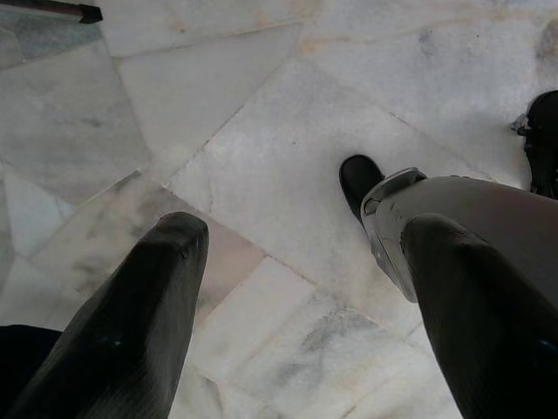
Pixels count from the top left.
What's the distance to the spot at (53, 205) from the camera position?
[1] 69.9 cm [2] 138.2 cm
-> [1] 69.9 cm
What is the distance between the spot at (173, 21) and the spot at (53, 205), measured point to point?
[1] 178.2 cm [2] 42.7 cm [3] 68.7 cm [4] 110.7 cm
-> [2] 42.7 cm
How far is the spot at (376, 30) from me, looking through this camera?
[1] 12.4 cm [2] 26.4 cm [3] 120.9 cm [4] 56.5 cm
-> [4] 56.5 cm
